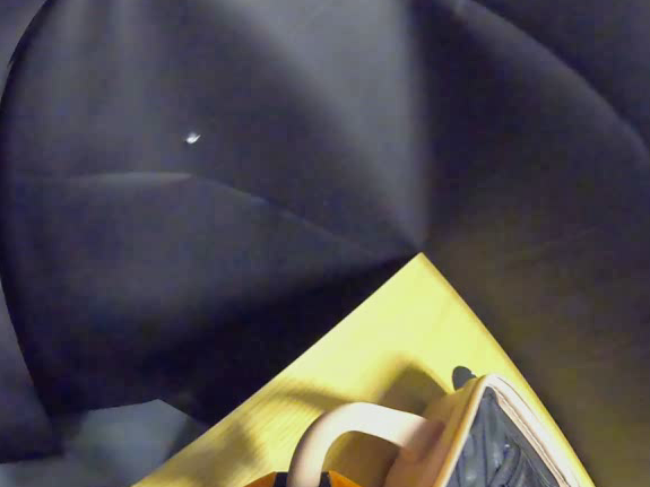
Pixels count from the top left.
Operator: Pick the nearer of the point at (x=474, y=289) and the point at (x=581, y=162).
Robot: the point at (x=581, y=162)
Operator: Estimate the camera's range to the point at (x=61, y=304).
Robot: 33.6 centimeters
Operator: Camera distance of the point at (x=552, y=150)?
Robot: 27.7 centimeters
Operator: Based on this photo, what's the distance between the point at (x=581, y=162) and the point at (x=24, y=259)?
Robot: 55.1 centimeters
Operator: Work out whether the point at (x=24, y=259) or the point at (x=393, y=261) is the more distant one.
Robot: the point at (x=393, y=261)
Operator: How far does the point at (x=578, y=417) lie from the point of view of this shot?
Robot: 34.8 centimeters
